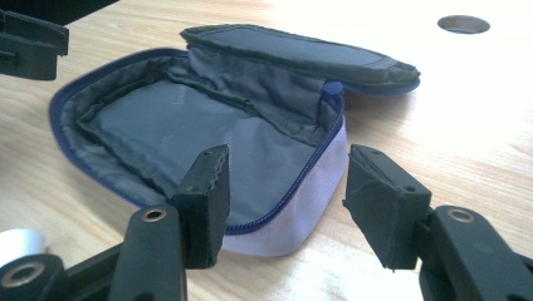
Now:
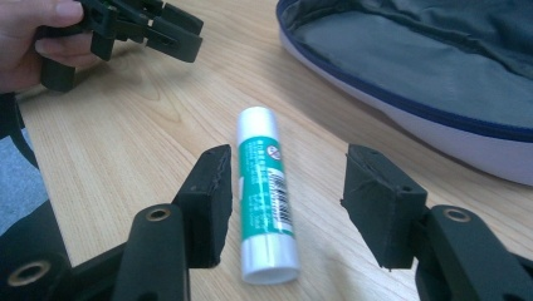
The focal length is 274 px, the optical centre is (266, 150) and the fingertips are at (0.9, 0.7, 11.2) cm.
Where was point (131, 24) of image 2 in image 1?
out of view
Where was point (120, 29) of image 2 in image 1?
out of view
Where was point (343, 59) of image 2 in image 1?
[137, 141]
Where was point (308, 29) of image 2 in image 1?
[110, 109]
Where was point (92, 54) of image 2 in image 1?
out of view
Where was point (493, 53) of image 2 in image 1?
[263, 115]
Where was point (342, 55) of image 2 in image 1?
[139, 135]
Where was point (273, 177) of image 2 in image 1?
out of view
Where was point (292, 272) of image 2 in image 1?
out of view
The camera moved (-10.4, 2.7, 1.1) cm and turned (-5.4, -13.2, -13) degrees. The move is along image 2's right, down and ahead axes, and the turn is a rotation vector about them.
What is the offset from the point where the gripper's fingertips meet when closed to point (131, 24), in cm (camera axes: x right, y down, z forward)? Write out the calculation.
Same point in image 1: out of view, so can't triangulate
Depth by eye ≈ 19.8 cm
Right of the camera = (x − centre x) × depth / focal length = (131 − 266) × 19.8 / 274 = -9.8 cm
Down from the camera = (y − centre y) × depth / focal length = (24 − 150) × 19.8 / 274 = -9.1 cm
From the fingertips = (right, down, depth) − fingertips = (-9.8, -9.1, 19.8) − (0.9, 0.7, 11.2) = (-10.7, -9.8, 8.6) cm
Between the fingers? no
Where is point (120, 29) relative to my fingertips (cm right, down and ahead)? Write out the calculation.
Same point in image 1: out of view, so can't triangulate
Depth by eye ≈ 19.5 cm
Right of the camera = (x − centre x) × depth / focal length = (120 − 266) × 19.5 / 274 = -10.4 cm
Down from the camera = (y − centre y) × depth / focal length = (29 − 150) × 19.5 / 274 = -8.6 cm
From the fingertips = (right, down, depth) − fingertips = (-10.4, -8.6, 19.5) − (0.9, 0.7, 11.2) = (-11.3, -9.3, 8.3) cm
Between the fingers? no
